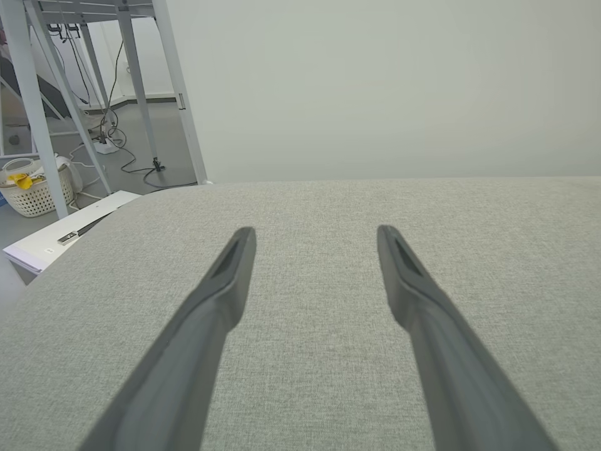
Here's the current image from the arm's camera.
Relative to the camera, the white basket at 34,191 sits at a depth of 1023 mm.
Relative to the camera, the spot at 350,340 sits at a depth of 217 mm.
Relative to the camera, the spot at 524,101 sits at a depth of 543 mm.
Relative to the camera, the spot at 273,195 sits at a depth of 409 mm.
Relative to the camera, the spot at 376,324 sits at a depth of 225 mm.
